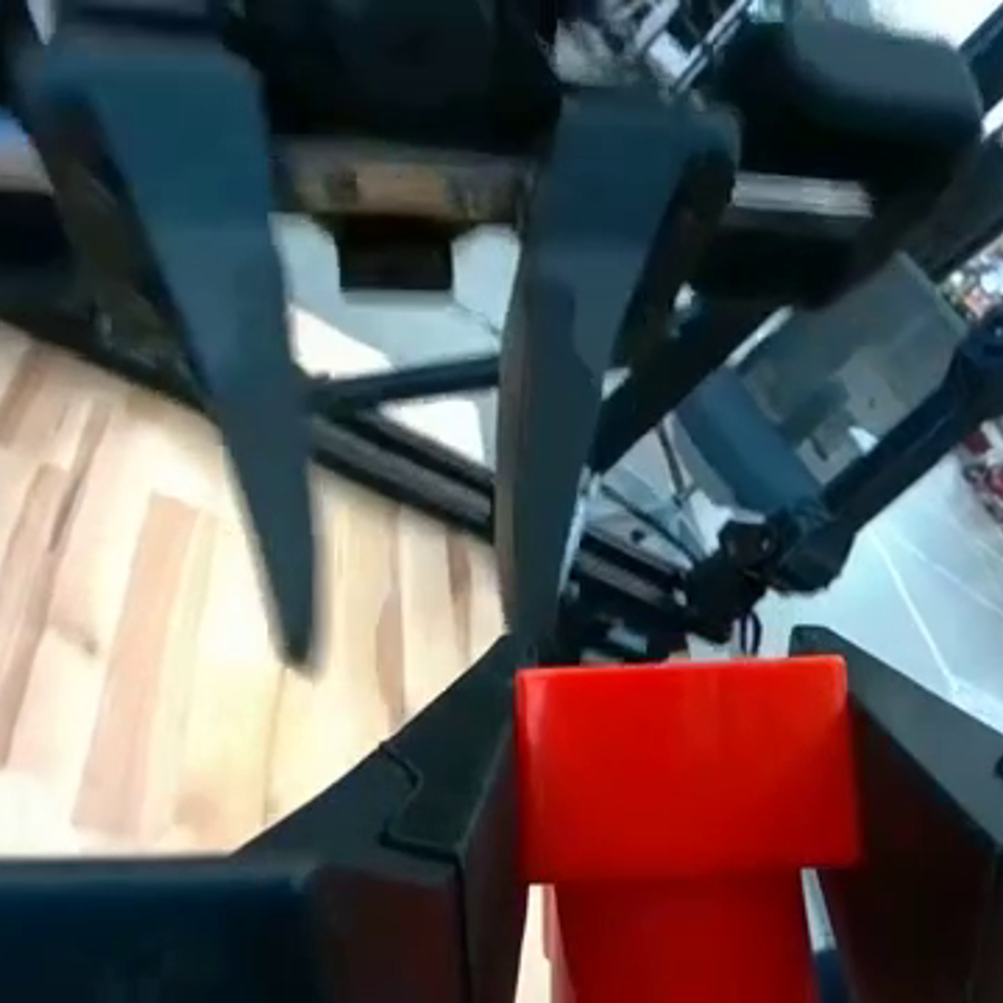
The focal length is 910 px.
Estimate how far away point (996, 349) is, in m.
0.69
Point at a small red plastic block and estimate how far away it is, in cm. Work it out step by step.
Pixel: (683, 781)
Edge pixels: (521, 837), (861, 827)
Size in pixels = √((861 − 521)² + (837 − 827)²) = 340 px
Actual size ≈ 3.1 cm
Distance from the camera = focal length × actual size / size in pixels = 910 × 3.1 / 340 = 8.3 cm
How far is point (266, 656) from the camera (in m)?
0.52
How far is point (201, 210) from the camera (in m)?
0.12
